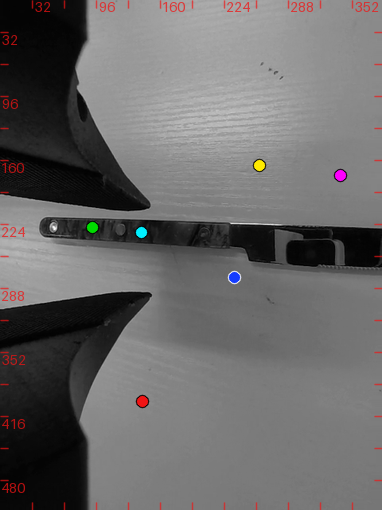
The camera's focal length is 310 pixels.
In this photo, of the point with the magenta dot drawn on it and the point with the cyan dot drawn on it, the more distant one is the point with the cyan dot drawn on it.
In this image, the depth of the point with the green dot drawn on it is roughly 0.173 m.
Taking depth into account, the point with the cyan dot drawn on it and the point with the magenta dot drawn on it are 0.096 m apart.
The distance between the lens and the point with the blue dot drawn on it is 0.149 m.
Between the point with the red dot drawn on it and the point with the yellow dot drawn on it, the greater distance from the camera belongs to the point with the red dot drawn on it.
